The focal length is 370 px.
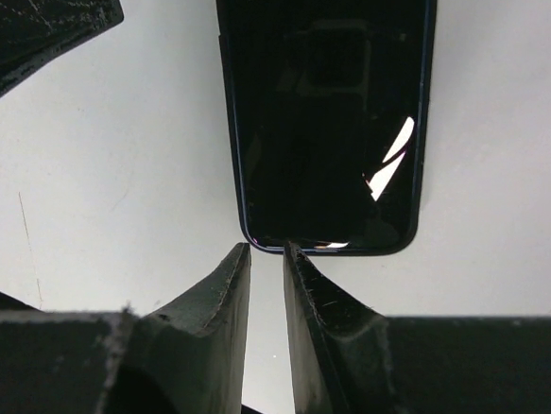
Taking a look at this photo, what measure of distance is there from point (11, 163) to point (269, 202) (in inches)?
5.55

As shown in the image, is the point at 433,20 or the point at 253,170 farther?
the point at 253,170

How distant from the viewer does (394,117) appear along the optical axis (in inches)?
6.07

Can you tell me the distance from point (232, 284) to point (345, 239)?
3.47 inches

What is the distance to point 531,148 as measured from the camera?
157 millimetres

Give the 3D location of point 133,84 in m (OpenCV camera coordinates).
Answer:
(-0.066, -0.057, 0.171)

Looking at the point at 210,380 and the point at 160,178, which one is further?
the point at 160,178

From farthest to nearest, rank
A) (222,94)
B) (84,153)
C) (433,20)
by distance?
1. (84,153)
2. (222,94)
3. (433,20)

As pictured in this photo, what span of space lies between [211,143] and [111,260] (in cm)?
9.2

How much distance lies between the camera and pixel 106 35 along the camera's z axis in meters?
0.165

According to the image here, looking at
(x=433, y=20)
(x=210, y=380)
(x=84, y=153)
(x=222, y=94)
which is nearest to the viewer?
(x=210, y=380)

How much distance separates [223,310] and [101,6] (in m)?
0.106

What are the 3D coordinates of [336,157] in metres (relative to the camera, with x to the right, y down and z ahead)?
(0.026, -0.022, 0.164)

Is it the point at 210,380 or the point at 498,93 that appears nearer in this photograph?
the point at 210,380

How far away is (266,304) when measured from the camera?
20.4cm

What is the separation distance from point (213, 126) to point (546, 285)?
0.569 ft

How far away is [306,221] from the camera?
6.96 inches

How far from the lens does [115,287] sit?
0.704 feet

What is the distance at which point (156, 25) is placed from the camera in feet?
0.527

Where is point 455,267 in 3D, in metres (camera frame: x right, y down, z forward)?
(0.086, 0.029, 0.181)

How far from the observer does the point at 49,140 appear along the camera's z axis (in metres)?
0.187

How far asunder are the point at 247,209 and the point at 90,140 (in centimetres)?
8.6

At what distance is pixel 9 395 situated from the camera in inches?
1.24
